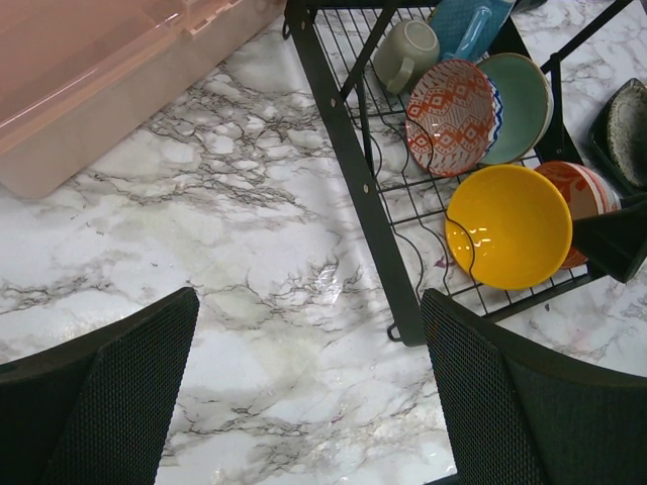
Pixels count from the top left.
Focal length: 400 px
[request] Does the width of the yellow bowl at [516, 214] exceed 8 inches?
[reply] no
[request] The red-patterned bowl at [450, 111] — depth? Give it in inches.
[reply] 17.6 inches
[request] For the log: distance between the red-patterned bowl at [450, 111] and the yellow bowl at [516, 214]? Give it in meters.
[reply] 0.141 meters
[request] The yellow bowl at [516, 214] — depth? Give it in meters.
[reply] 0.394 meters
